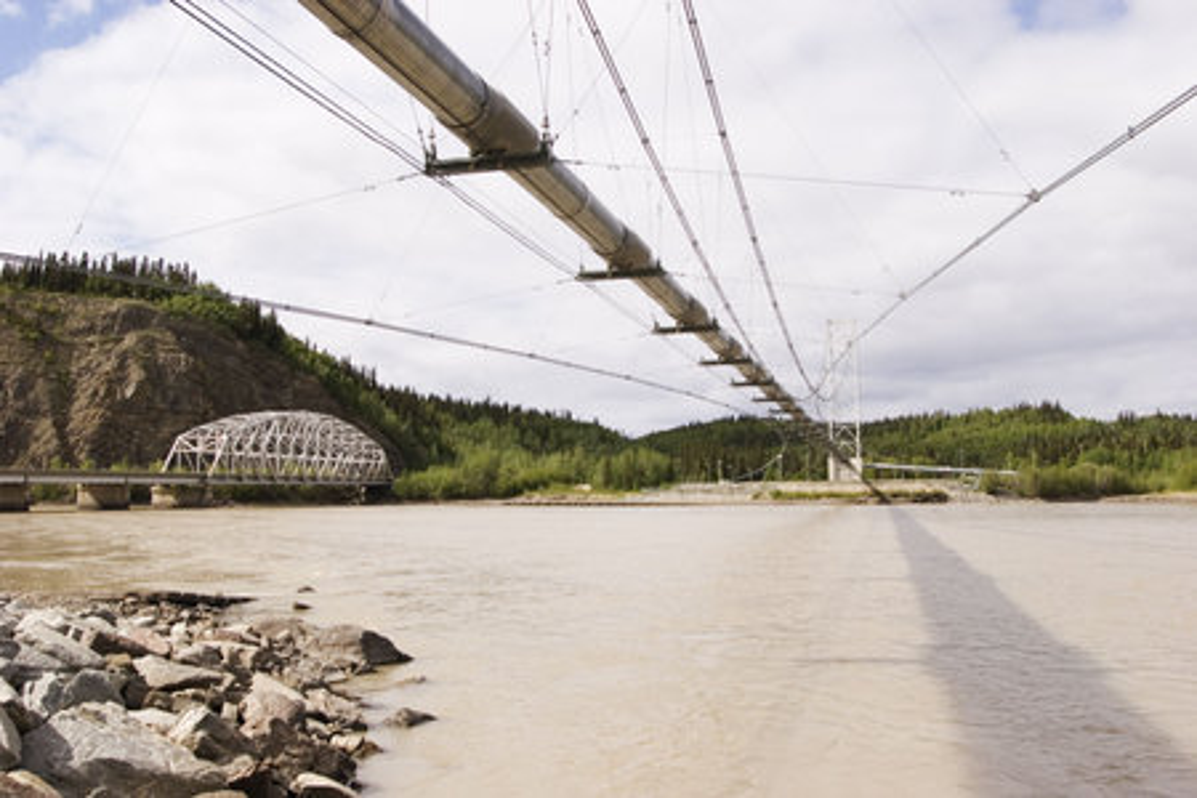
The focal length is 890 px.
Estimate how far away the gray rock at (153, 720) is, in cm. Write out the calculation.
Endpoints: (129, 710), (173, 727)
Real size ~ 33.0 cm
Apparent size = sqrt((173 - 129)**2 + (727 - 710)**2) = 47 px
Depth = focal length * real size / apparent size = 890 * 33.0 / 47 = 624.9 cm
